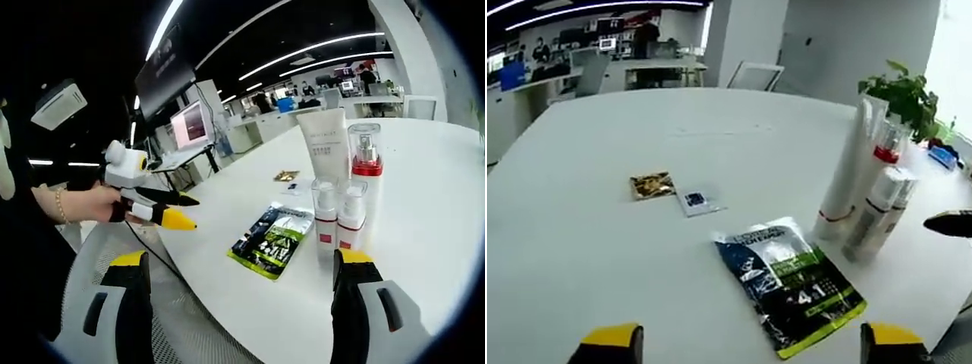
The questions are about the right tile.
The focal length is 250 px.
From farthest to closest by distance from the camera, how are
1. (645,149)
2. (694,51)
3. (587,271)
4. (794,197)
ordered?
(694,51) > (645,149) > (794,197) > (587,271)

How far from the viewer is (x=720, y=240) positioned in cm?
27.7

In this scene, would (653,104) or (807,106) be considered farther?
(807,106)

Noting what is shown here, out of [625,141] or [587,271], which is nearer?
[587,271]

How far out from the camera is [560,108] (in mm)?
745

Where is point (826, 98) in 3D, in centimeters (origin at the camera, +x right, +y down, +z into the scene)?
(123.2, -113.5, 290.0)

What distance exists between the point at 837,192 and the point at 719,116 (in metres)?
0.504

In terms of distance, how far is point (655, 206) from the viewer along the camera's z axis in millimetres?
321

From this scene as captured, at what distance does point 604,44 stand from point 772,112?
4.822m

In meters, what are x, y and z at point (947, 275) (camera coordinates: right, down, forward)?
(0.352, 0.136, 0.253)

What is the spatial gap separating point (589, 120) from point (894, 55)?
2.776 meters

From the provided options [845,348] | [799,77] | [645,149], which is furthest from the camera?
[799,77]

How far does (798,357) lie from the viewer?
16.4cm

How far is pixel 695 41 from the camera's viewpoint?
4.716 metres

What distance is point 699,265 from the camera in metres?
0.245

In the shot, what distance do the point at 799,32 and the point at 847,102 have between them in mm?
1403

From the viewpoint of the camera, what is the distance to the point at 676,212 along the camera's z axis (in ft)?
1.035

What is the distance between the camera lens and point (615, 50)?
13.264 feet

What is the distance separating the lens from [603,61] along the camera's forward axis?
1649 millimetres

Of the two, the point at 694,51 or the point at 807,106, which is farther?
the point at 694,51

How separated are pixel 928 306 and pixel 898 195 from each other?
0.522 ft

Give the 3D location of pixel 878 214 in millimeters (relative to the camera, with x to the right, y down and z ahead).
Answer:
(162, 32, 230)

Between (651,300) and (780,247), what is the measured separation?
15.7 centimetres
